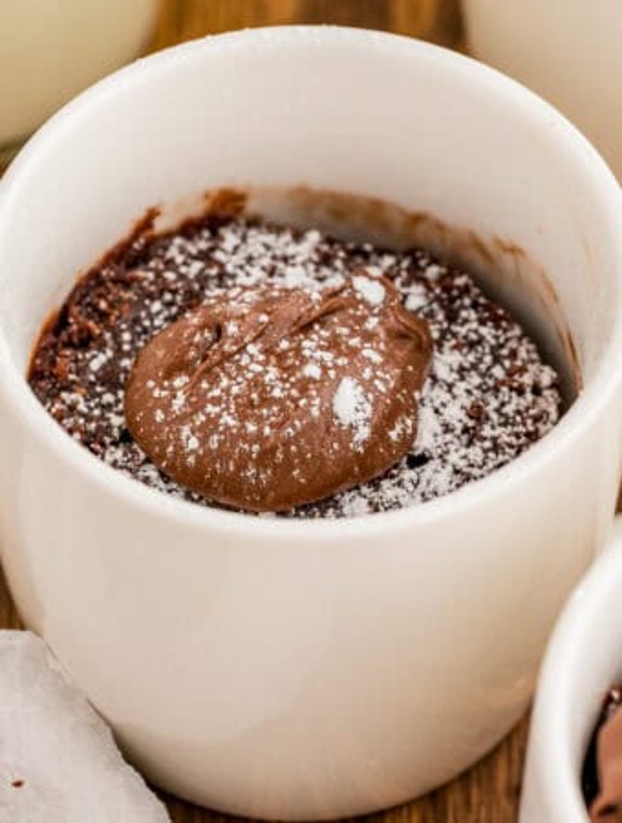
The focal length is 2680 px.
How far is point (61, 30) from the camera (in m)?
0.415
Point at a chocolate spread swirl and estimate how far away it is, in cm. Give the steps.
Location: (282, 392)
Edges: (132, 428), (428, 355)
Apparent size = √((428 - 132)² + (428 - 355)²) = 305 px
True size ≈ 4.2 cm
Depth = focal length · true size / apparent size = 2680 · 4.2 / 305 = 36.9 cm
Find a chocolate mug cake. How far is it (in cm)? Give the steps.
Location: (289, 368)
Edges: (37, 342), (560, 397)
Apparent size = √((560 - 37)² + (397 - 342)²) = 526 px
True size ≈ 7.4 cm
Depth = focal length · true size / apparent size = 2680 · 7.4 / 526 = 37.7 cm
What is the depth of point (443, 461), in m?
0.372
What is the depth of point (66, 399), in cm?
37.9
